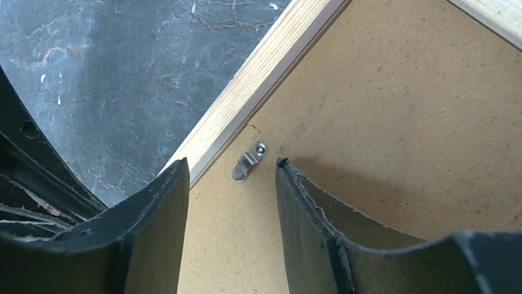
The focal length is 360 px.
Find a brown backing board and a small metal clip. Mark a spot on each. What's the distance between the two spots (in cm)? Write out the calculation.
Brown backing board: pixel (415, 112), depth ~ 12.7 cm
Small metal clip: pixel (248, 160), depth ~ 16.6 cm
Difference in the image plane ~ 6.1 cm
Depth difference = 16.6 - 12.7 = 3.9 cm
Distance = sqrt(difference in the image plane**2 + depth difference**2) = sqrt(6.1**2 + 3.9**2) = 7.2 cm
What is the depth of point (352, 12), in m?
0.14
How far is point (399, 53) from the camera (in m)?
0.13
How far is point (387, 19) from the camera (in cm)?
13.4
